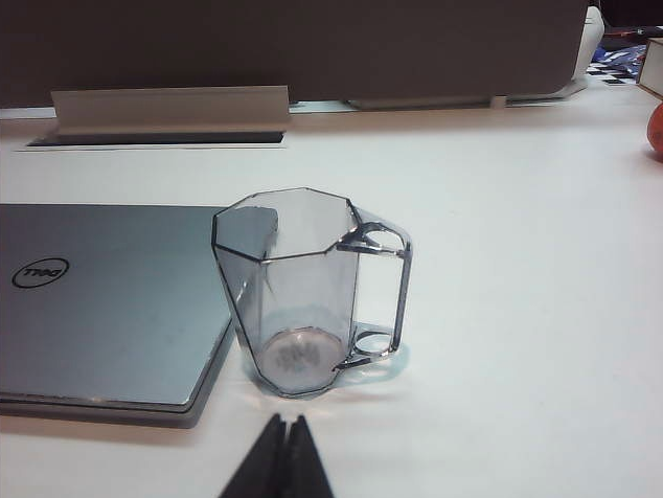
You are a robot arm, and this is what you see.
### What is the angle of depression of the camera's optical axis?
32 degrees

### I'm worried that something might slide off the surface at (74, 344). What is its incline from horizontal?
1 degree

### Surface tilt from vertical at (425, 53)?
7 degrees

